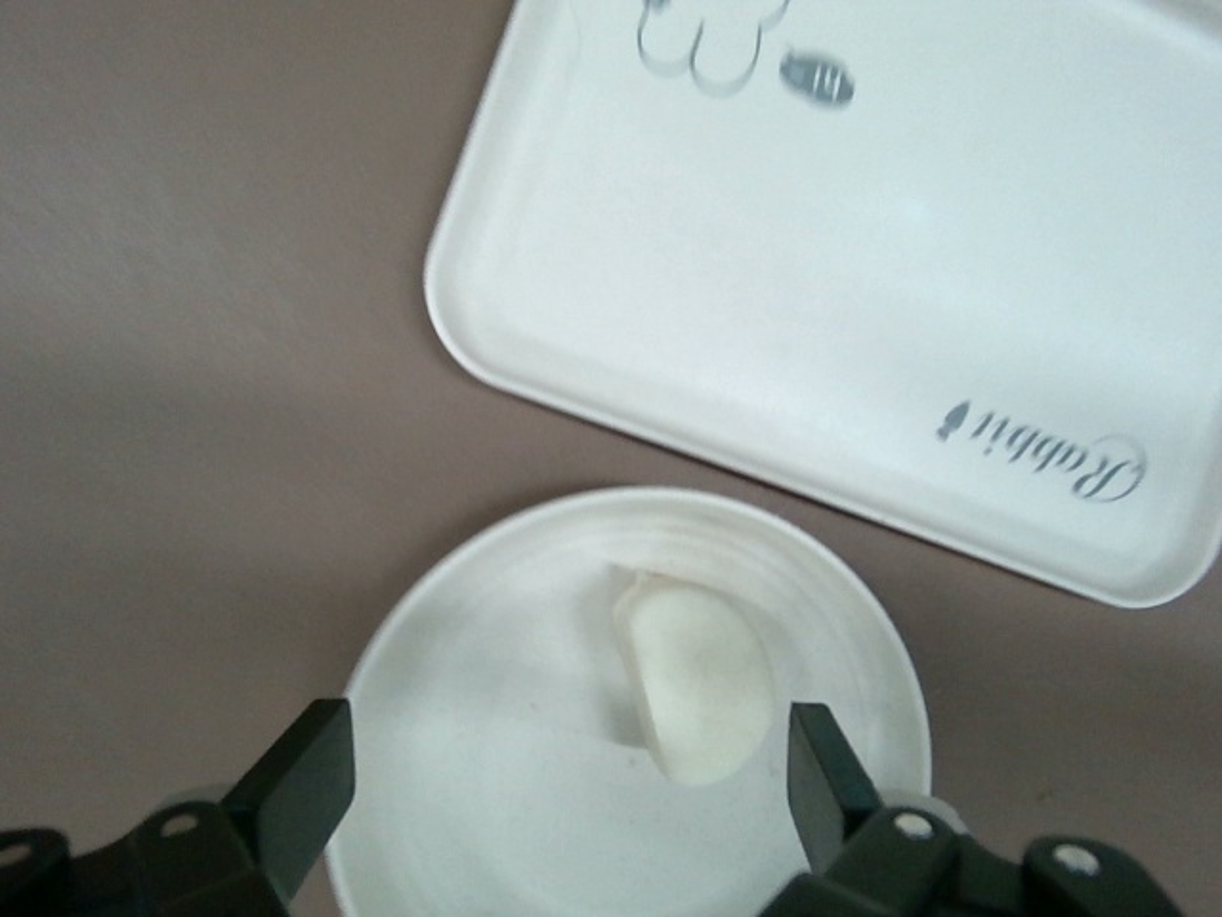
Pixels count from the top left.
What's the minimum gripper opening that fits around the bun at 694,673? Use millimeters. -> 42 millimeters
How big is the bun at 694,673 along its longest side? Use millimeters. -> 62 millimeters
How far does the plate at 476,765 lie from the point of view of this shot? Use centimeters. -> 25.0 centimeters
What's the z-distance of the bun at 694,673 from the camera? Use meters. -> 0.223 meters
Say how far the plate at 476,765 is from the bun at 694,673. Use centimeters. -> 8.5 centimeters
